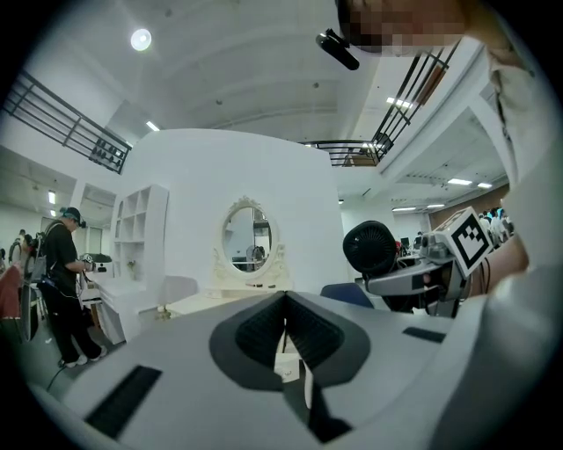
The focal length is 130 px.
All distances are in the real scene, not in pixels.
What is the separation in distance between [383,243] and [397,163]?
3.120 meters

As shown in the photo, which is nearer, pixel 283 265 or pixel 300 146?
pixel 283 265

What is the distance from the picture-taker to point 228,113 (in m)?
3.445

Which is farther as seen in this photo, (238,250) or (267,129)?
(267,129)

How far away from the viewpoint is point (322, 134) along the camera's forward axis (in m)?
4.379

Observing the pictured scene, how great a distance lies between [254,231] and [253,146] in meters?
0.901

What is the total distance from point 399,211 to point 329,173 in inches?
183.87

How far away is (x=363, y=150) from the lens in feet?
9.164

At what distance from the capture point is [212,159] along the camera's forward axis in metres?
1.300

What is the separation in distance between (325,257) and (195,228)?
122.1cm

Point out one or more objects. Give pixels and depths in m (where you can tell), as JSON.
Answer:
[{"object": "hair dryer", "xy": [369, 249], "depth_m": 0.160}, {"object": "oval mirror", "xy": [249, 237]}]

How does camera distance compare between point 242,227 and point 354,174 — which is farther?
point 354,174

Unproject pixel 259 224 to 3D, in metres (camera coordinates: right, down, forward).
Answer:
(-0.194, -0.003, 1.119)

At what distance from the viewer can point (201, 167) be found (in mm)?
1303

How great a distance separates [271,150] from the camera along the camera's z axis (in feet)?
4.045

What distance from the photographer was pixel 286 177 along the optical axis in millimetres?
1157

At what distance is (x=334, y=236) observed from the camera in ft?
3.429

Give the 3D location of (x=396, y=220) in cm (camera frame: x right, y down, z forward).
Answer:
(400.7, -16.6, 384.0)
